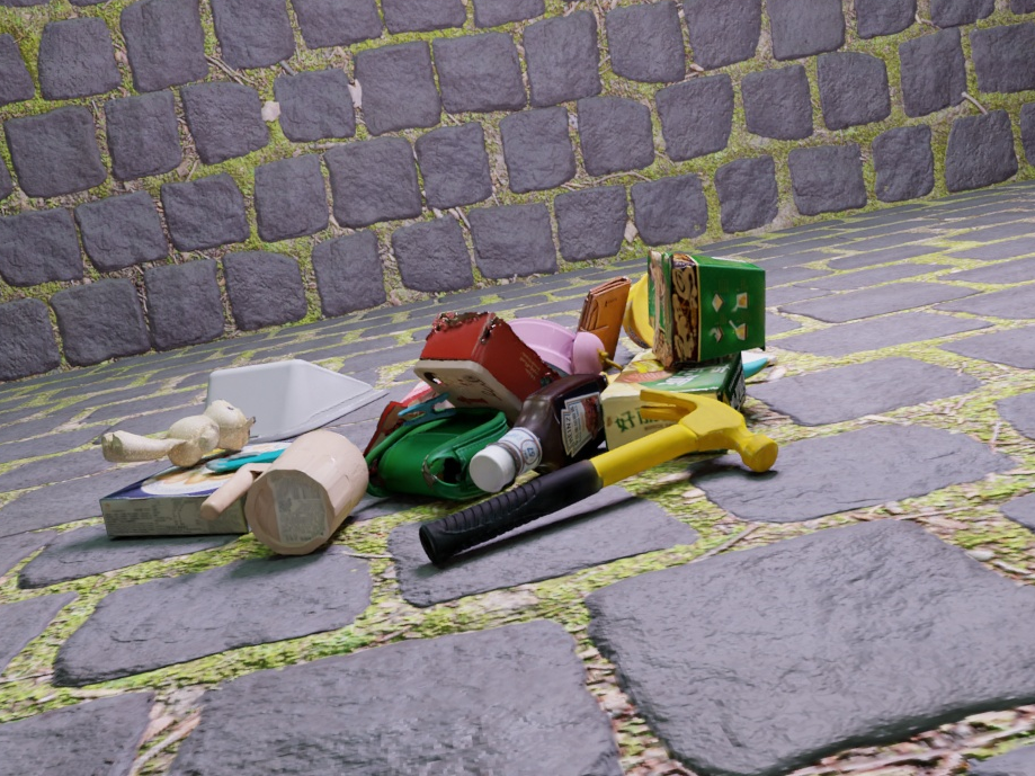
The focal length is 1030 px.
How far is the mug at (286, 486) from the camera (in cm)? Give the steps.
Endpoints: (200, 513), (367, 467)
True span ≈ 15.3 cm
Span in the image = √((367 − 200)² + (513 − 467)²) = 173 px
Distance = focal length × true span ÷ span in the image = 1030 × 15.3 ÷ 173 = 91.1 cm
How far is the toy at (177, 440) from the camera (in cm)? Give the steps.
Endpoints: (106, 460), (253, 418)
True span ≈ 16.1 cm
Span in the image = √((253 − 106)² + (460 − 418)²) = 153 px
Distance = focal length × true span ÷ span in the image = 1030 × 16.1 ÷ 153 = 108.4 cm
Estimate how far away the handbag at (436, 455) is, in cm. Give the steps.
Endpoints: (369, 490), (503, 414)
True span ≈ 14.5 cm
Span in the image = √((503 − 369)² + (490 − 414)²) = 154 px
Distance = focal length × true span ÷ span in the image = 1030 × 14.5 ÷ 154 = 97.0 cm
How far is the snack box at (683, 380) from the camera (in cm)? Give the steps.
Endpoints: (601, 409), (742, 367)
True span ≈ 14.9 cm
Span in the image = √((742 − 601)² + (409 − 367)²) = 147 px
Distance = focal length × true span ÷ span in the image = 1030 × 14.9 ÷ 147 = 104.4 cm
